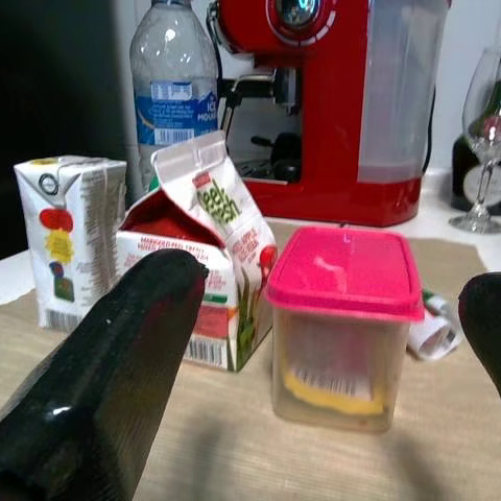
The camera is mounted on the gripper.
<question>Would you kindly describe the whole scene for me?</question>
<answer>A clear container with a bright pink lid stands on a light brown surface, next to two cartons. Behind them are a plastic bottle with a blue label, a red machine that looks like a coffee maker, and a stemmed glass on the right. Two dark gripper fingers reach in from the left and right edges.</answer>
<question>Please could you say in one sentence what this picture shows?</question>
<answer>It shows a robot gripper's view of a pink-lidded container and some cartons on a counter, with a red appliance behind them.</answer>
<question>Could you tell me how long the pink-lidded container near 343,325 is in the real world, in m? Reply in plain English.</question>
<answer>Maybe 0.10 metres.</answer>
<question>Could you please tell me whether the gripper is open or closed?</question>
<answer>It looks open.</answer>
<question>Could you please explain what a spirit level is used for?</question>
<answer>A spirit level is used to check whether a surface is perfectly horizontal or vertical.</answer>
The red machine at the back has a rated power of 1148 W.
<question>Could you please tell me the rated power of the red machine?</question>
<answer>The red machine's rated power is 1148 W.</answer>
